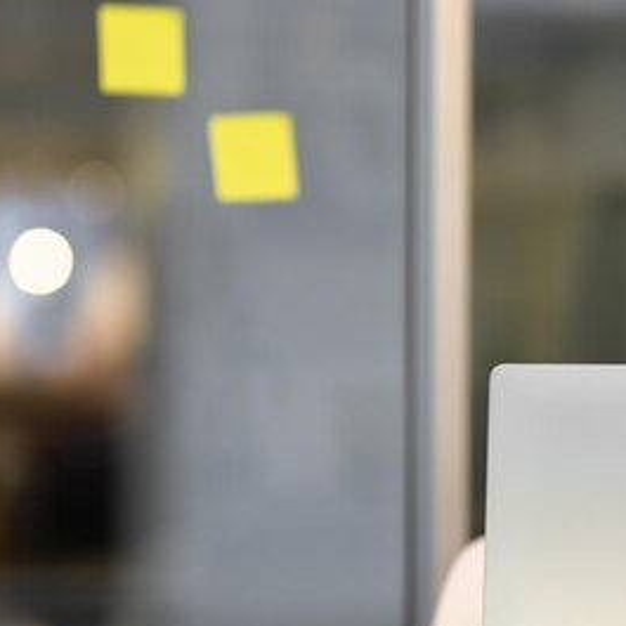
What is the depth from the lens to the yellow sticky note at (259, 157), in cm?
354.1
